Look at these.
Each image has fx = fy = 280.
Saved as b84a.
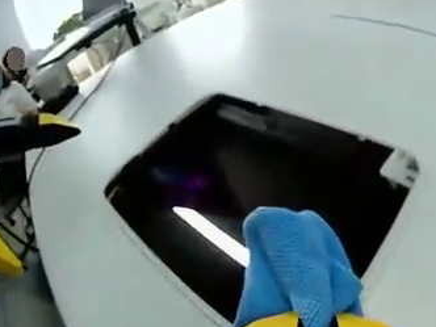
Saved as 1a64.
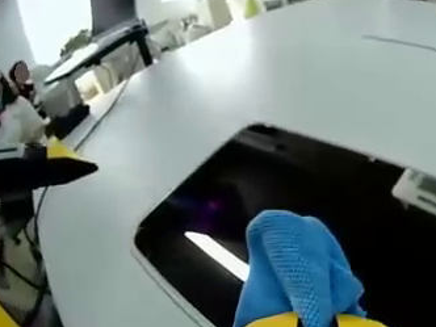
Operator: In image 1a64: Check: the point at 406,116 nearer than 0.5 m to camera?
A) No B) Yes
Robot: B
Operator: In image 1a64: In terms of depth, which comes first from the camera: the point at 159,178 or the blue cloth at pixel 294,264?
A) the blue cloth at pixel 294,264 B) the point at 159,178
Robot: A
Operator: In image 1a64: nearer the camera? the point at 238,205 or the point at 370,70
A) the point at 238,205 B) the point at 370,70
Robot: A
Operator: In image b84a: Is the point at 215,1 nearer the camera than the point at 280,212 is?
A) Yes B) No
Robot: B
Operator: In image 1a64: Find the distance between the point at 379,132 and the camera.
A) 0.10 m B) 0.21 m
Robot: B
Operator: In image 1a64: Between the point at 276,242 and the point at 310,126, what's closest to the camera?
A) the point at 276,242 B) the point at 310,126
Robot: A
